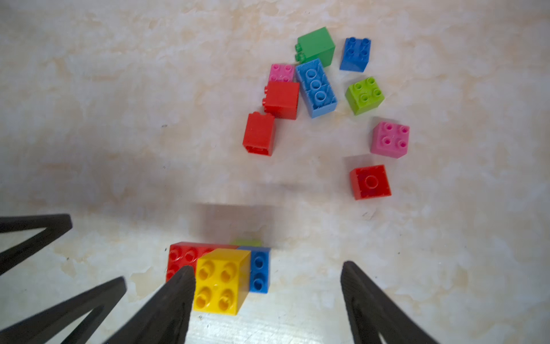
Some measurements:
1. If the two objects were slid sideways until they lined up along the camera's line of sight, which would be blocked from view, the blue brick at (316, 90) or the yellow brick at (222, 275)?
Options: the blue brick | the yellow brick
the blue brick
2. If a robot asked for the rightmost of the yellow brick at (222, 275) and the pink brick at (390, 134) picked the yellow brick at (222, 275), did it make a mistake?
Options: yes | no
yes
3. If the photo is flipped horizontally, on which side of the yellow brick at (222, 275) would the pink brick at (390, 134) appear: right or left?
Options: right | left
left
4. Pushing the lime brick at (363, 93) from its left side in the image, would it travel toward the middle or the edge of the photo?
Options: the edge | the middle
the edge
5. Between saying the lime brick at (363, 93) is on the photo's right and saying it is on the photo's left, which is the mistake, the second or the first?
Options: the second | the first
the second
